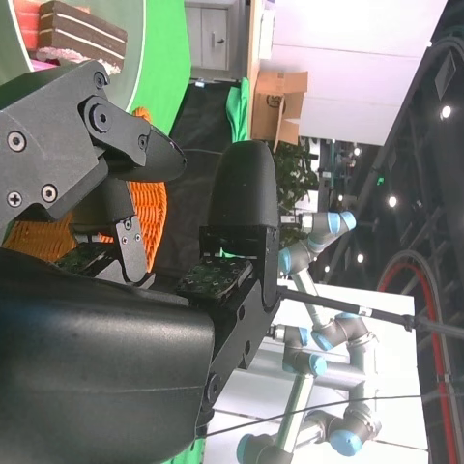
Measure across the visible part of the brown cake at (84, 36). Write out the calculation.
Physical size ≈ 6.9 cm
Endpoints: (39, 27), (125, 46)
Size in the image = √((125 − 39)² + (46 − 27)²) = 88 px
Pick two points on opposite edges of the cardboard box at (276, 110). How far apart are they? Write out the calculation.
Physical size ≈ 46.4 cm
Endpoints: (272, 140), (283, 73)
Size in the image = √((283 − 272)² + (140 − 73)²) = 68 px
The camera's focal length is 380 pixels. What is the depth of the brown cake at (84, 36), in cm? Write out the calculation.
Depth = focal length × physical size ÷ size in the image = 380 × 6.9 ÷ 88 = 29.8 cm
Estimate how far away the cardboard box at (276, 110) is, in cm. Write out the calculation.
Depth = focal length × physical size ÷ size in the image = 380 × 46.4 ÷ 68 = 259.3 cm
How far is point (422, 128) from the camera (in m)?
5.786
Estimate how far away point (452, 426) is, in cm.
403.3
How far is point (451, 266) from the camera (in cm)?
498.3
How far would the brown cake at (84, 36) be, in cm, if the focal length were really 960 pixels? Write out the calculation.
Depth = focal length × physical size ÷ size in the image = 960 × 6.9 ÷ 88 = 75.3 cm
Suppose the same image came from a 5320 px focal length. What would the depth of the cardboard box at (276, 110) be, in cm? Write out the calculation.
Depth = focal length × physical size ÷ size in the image = 5320 × 46.4 ÷ 68 = 3630.1 cm
